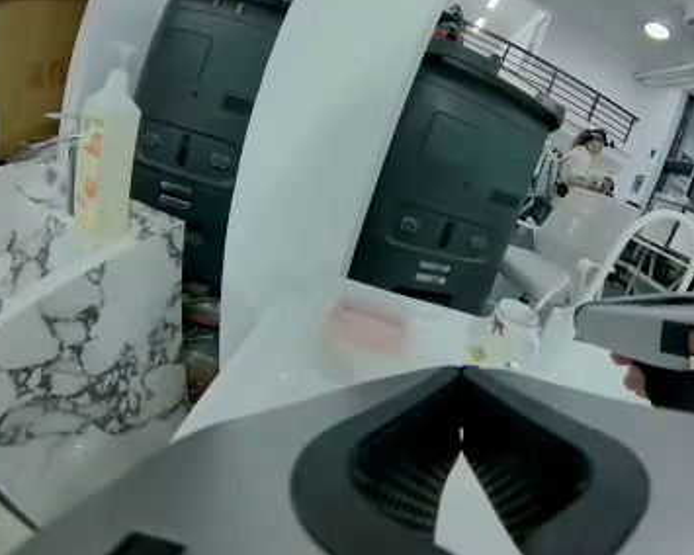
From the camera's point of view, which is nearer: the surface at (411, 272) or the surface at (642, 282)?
surface at (411, 272)
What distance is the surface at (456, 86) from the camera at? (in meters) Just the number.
0.595
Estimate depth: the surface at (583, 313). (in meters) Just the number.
0.140
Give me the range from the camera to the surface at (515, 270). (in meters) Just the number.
1.103
